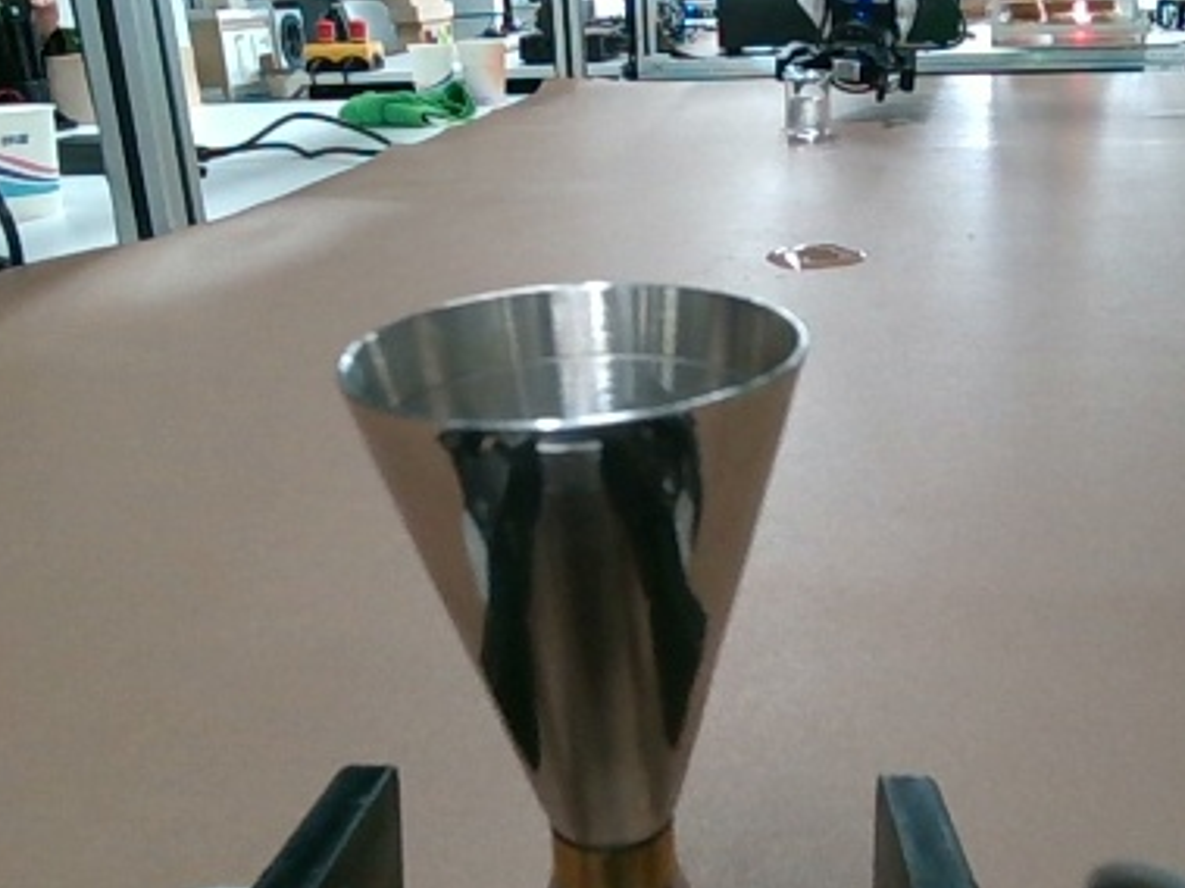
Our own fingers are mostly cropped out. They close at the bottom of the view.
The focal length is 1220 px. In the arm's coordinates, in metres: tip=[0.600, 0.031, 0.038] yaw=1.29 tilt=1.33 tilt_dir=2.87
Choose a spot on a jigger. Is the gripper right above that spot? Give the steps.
Jigger: pixel (573, 583)
Spot straight below the gripper: (633, 866)
Offset right in the picture ≈ 0.001 m
Offset up in the picture ≈ -0.036 m (measured parallel to the ground, though from here the point appears above the landing spot)
Picture right, in the arm's axes = (cos(yaw), sin(yaw)) = (cos(1.29), sin(1.29)) = (0.277, 0.961)
Picture up, in the arm's axes = (-sin(yaw), cos(yaw)) = (-0.961, 0.277)
Move = offset right × picture right + offset up × picture up = 0.001 × (0.277, 0.961) + (-0.036) × (-0.961, 0.277) = (0.035, -0.009) m
Goal = tip + move = (0.600, 0.031) + (0.035, -0.009) = (0.635, 0.022) m
Length of the move = √(0.035² + (-0.009)²) = 0.036 m
Lined up (within 0.02 m)? 0.036 ≥ 0.02, so no
